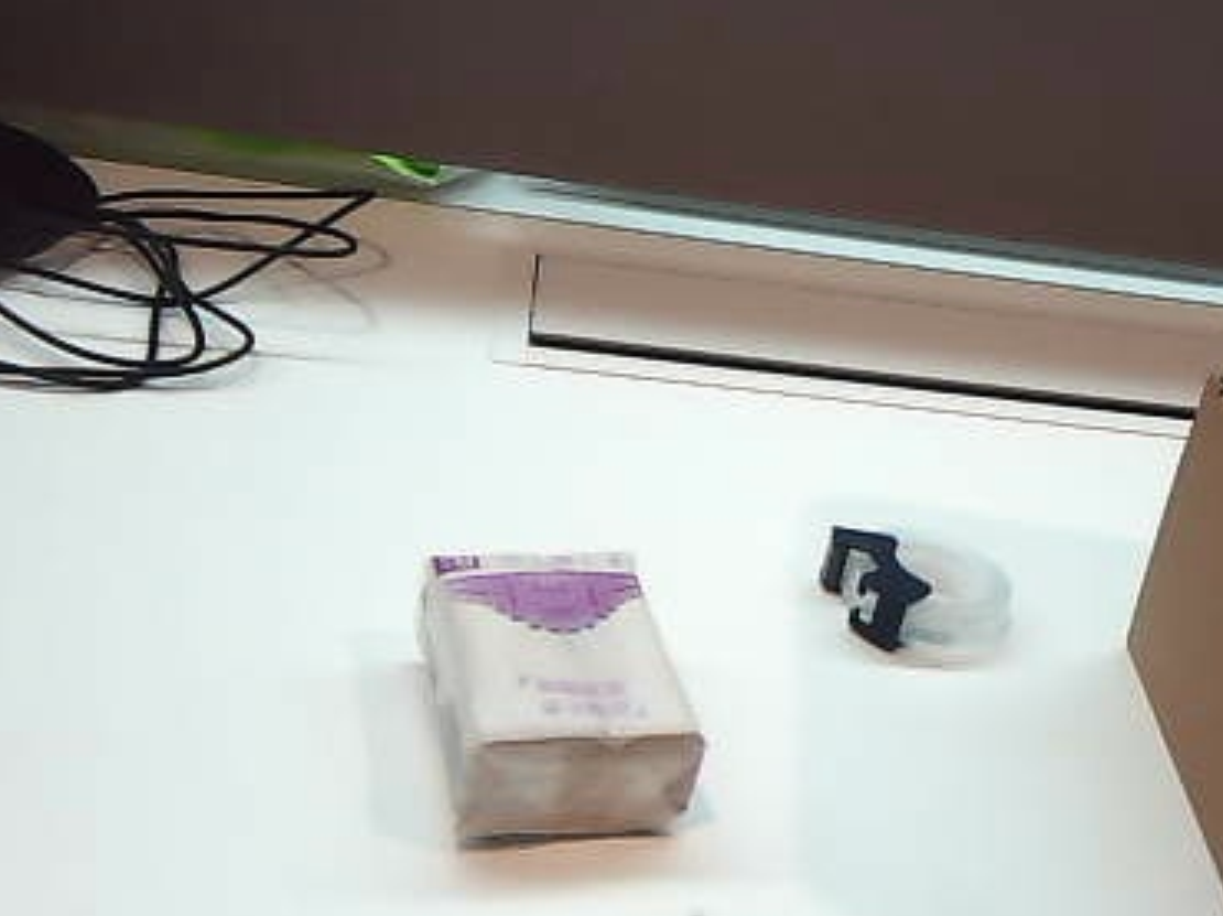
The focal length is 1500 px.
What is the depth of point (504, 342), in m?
0.554
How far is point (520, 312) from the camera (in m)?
0.577
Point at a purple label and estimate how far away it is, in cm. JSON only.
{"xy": [550, 603], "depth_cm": 36.1}
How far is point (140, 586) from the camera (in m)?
0.388
